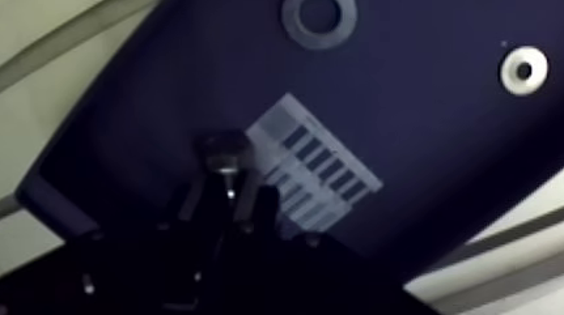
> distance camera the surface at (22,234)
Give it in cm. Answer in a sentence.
From the viewpoint of this photo, the surface at (22,234) is 21.4 cm away.
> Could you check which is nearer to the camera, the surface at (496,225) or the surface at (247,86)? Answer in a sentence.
Looking at the surface at (496,225) and the surface at (247,86), the camera sits closer to the surface at (247,86).
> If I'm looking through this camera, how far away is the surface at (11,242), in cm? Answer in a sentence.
The surface at (11,242) lies at roughly 21.7 cm from the camera.
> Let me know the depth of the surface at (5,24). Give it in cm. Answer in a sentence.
The camera is separated from the surface at (5,24) by 16.5 cm.
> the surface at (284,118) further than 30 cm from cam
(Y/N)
N.
